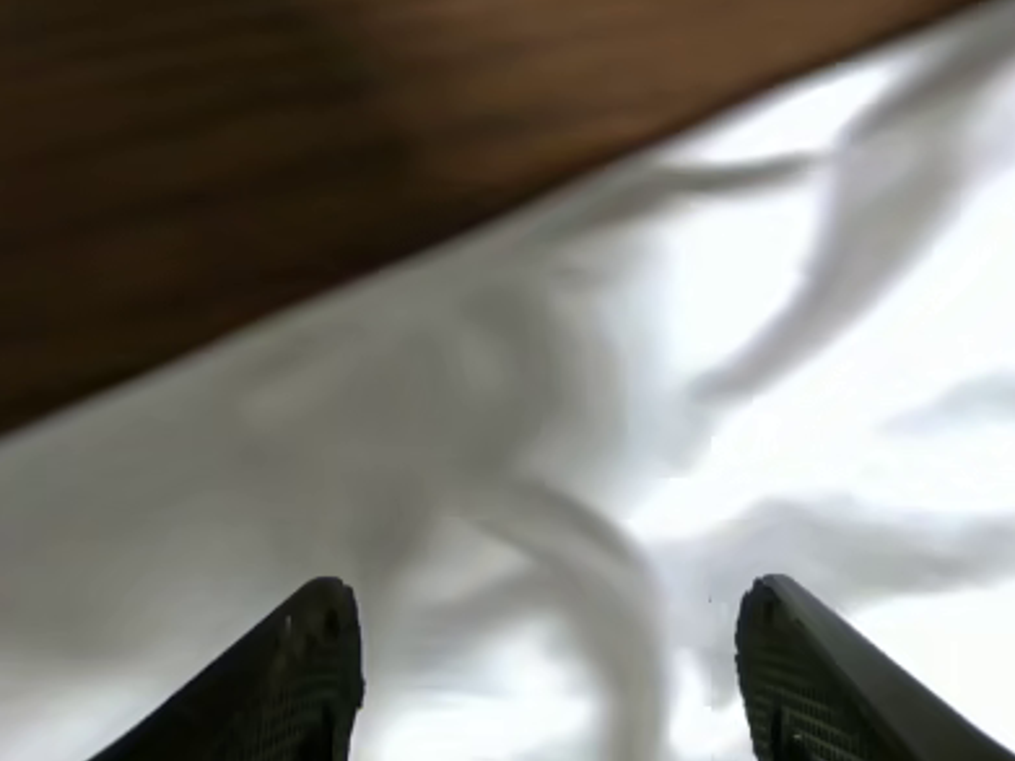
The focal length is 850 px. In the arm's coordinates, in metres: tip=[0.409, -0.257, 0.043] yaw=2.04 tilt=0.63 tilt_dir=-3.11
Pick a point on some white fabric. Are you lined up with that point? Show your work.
White fabric: pixel (824, 359)
Spot straight below the gripper: (459, 553)
Gap right in the image: about 0.068 m
Gap up in the image: about 0.034 m
Image right, in the arm's axes = (cos(yaw), sin(yaw)) = (cos(2.04), sin(2.04)) = (-0.452, 0.892)
Image up, in the arm's axes = (-sin(yaw), cos(yaw)) = (-0.892, -0.452)
Move = gap right * image right + gap up * image up = 0.068 * (-0.452, 0.892) + 0.034 * (-0.892, -0.452) = (-0.061, 0.045) m
Goal = tip + move = (0.409, -0.257) + (-0.061, 0.045) = (0.348, -0.212) m
Distance to move = sqrt((-0.061)^2 + 0.045^2) = 0.076 m
Lined up (within 0.02 m)? 0.076 >= 0.02, so no
